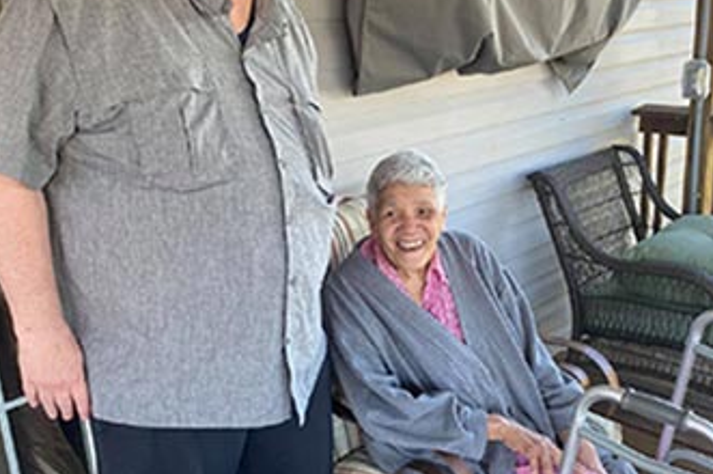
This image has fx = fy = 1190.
How far into the scene is the gray bathrobe, counting from the camera, in meters? -> 2.37 m
Is the shirt pocket at (182,138) nearer the camera than pixel (522,444) is? (Y/N) -> Y
What's the depth of pixel (37,218) in this frame, in meters? -> 1.83 m
From the camera's point of view, is pixel (414,115) or pixel (115,386) farther away? -> pixel (414,115)
